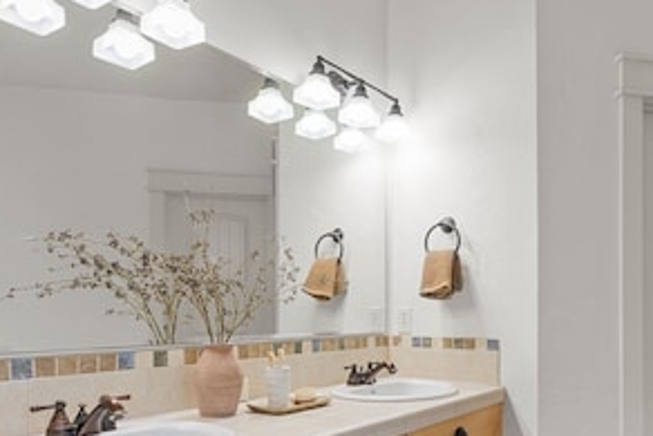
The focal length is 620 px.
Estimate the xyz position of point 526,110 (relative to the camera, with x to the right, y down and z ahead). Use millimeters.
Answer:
(742, -382, 2287)

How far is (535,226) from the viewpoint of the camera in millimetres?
2193

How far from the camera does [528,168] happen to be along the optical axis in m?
2.24

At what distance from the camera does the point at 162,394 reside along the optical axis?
66.2 inches

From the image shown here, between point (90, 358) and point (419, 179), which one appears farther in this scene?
point (419, 179)

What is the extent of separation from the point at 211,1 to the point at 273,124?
40 cm

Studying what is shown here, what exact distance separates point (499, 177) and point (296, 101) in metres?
0.79

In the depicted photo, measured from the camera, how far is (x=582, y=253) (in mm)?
2196

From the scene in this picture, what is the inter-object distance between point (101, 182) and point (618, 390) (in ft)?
6.03

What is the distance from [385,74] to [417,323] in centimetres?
107

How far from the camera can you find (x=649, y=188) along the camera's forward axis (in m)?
2.35

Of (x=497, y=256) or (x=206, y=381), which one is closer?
(x=206, y=381)

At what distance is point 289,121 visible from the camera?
2.30 meters

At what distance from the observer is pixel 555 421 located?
2093mm

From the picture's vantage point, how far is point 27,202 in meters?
1.57

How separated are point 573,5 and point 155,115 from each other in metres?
1.55

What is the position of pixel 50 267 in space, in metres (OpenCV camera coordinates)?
(-0.65, 0.13, 1.58)

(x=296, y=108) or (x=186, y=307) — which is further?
(x=296, y=108)

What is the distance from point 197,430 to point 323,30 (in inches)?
64.0

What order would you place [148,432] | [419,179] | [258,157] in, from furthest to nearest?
[419,179] → [258,157] → [148,432]

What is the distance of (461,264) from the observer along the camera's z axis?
2.36m

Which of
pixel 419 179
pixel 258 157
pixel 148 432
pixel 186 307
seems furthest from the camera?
pixel 419 179

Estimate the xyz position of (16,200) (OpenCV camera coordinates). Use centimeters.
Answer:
(-70, -3, 155)
